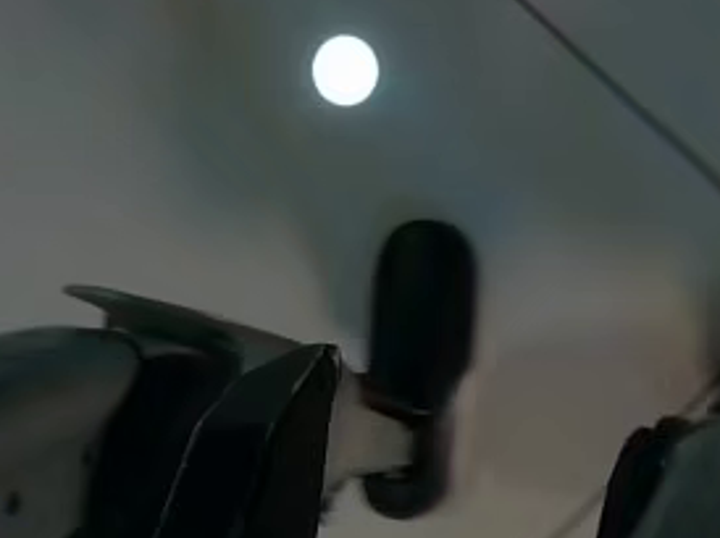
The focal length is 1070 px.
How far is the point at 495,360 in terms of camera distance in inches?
26.07

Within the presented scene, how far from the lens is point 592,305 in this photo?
2.089 feet

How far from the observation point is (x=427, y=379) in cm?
63.8

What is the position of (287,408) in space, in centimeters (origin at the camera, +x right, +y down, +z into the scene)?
(-0.6, 1.2, 9.4)

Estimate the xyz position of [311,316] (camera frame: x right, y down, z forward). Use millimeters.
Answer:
(-30, 30, 704)

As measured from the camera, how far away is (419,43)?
0.66 meters

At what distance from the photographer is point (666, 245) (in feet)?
2.02

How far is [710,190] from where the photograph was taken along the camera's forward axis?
0.60m

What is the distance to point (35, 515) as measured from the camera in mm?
307

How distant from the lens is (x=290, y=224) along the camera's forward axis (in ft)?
2.31

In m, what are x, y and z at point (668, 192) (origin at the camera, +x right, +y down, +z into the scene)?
(0.183, -0.045, 0.614)

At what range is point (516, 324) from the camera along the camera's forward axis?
2.150 ft
